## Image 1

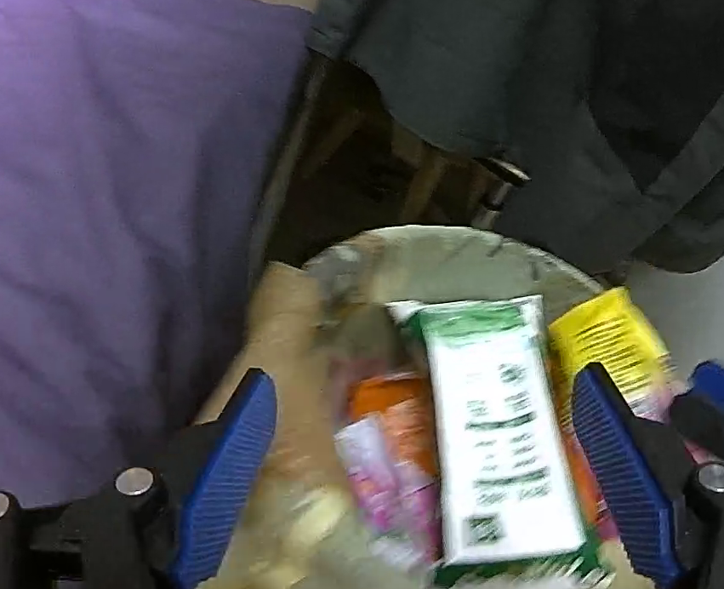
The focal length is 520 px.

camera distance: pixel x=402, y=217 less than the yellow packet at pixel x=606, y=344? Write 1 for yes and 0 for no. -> 0
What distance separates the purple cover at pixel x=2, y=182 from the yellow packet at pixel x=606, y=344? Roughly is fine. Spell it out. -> Thirty-six centimetres
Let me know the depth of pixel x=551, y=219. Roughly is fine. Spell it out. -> Forty-nine centimetres
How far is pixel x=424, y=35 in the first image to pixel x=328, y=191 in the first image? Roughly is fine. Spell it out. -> Seventy-two centimetres
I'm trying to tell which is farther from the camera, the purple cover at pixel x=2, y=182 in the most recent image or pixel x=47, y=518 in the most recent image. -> The purple cover at pixel x=2, y=182 in the most recent image
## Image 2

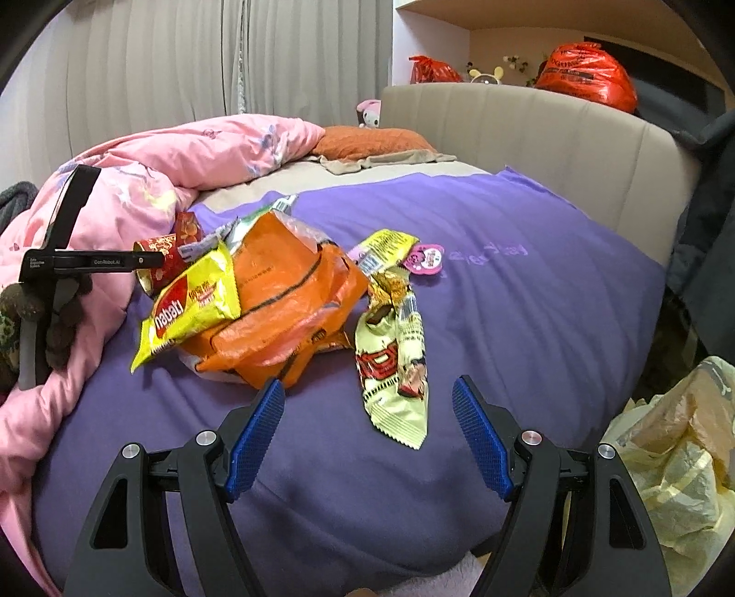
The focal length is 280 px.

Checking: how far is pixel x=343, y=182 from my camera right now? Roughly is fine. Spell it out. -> Sixty-three centimetres
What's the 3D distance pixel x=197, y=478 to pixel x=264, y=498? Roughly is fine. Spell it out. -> Nine centimetres
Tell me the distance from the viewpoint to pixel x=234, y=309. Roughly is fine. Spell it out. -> Seventeen centimetres
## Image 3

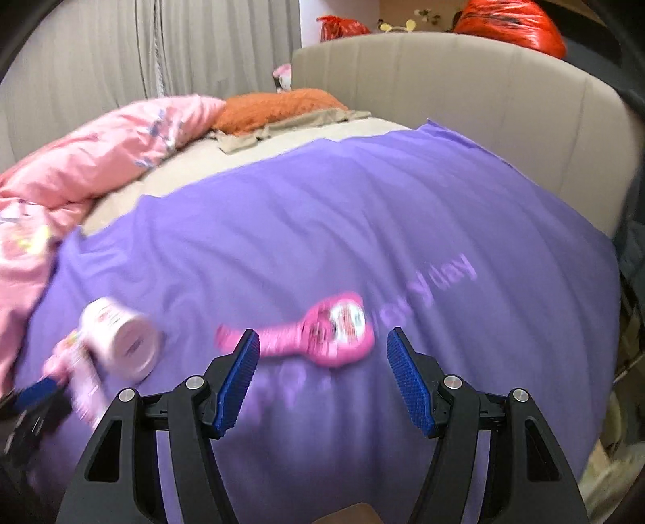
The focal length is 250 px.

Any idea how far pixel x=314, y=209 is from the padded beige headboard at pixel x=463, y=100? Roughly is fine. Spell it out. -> Fifty-four centimetres
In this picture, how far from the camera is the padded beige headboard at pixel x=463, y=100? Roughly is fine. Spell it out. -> Forty-five centimetres
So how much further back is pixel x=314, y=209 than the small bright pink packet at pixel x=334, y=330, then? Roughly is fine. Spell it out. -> Thirteen centimetres
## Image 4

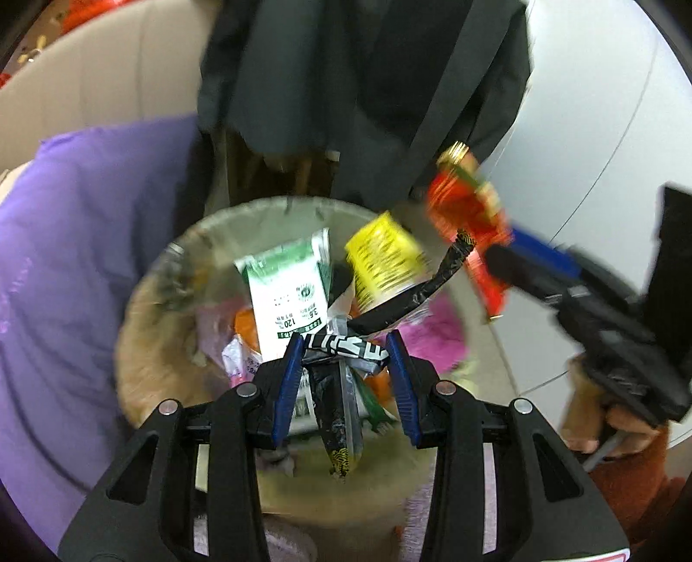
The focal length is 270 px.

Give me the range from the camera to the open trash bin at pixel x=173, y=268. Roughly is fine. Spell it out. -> Fifteen centimetres
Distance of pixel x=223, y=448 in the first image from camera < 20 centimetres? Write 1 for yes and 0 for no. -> 1
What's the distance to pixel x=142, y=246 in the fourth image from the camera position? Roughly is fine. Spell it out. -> Twenty-two centimetres
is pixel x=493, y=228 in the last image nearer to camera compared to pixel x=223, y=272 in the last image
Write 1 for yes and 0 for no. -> 1
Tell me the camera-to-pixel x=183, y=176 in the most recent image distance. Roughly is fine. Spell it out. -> Thirty-two centimetres
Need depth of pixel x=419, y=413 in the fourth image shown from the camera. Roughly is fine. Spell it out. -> Seven centimetres
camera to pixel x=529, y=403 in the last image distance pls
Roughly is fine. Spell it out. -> Six centimetres
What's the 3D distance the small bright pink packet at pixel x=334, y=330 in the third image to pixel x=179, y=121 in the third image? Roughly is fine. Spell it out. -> Seventy-one centimetres
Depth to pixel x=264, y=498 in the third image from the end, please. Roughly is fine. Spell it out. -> Twelve centimetres
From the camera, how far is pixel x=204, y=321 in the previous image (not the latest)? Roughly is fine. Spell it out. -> Seventeen centimetres
